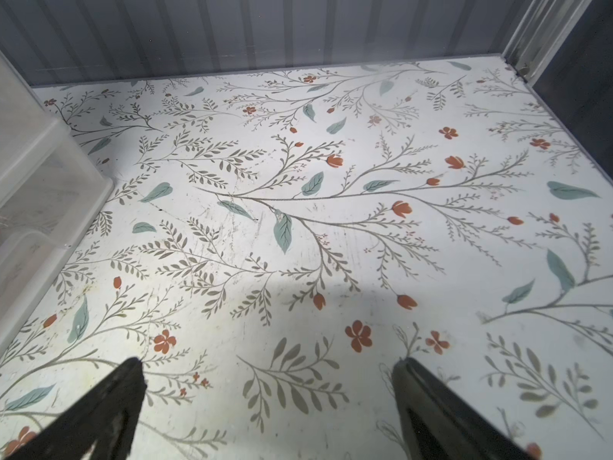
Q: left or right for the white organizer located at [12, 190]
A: left
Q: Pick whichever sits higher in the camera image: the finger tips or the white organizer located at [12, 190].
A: the white organizer located at [12, 190]
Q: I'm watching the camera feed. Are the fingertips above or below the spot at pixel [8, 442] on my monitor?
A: above
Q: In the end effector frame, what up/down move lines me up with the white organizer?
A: 3.0 centimetres up
